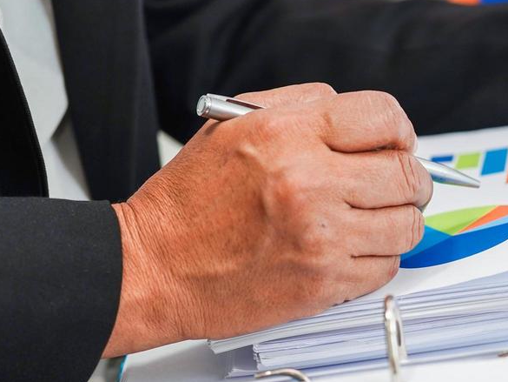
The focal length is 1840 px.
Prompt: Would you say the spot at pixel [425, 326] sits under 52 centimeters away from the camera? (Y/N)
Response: N

